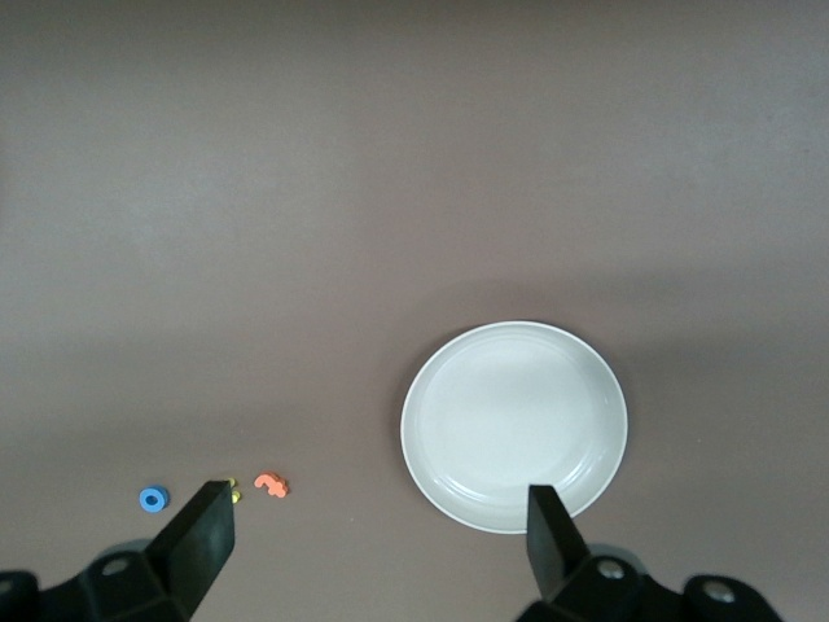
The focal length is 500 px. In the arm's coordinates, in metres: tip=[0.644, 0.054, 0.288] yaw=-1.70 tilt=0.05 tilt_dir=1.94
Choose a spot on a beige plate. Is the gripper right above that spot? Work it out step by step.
Beige plate: at (513, 426)
Spot straight below the gripper: (416, 334)
Offset right in the image: about 0.088 m
Offset up in the image: about -0.087 m
Image right, in the arm's axes = (cos(yaw), sin(yaw)) = (cos(-1.70), sin(-1.70)) = (-0.129, -0.992)
Image up, in the arm's axes = (-sin(yaw), cos(yaw)) = (0.992, -0.129)
Move = offset right * image right + offset up * image up = 0.088 * (-0.129, -0.992) + (-0.087) * (0.992, -0.129) = (-0.098, -0.076) m
New position = tip + move = (0.644, 0.054) + (-0.098, -0.076) = (0.546, -0.022) m
Length of the move = sqrt((-0.098)^2 + (-0.076)^2) = 0.124 m
Lined up (within 0.02 m)? 0.124 >= 0.02, so no
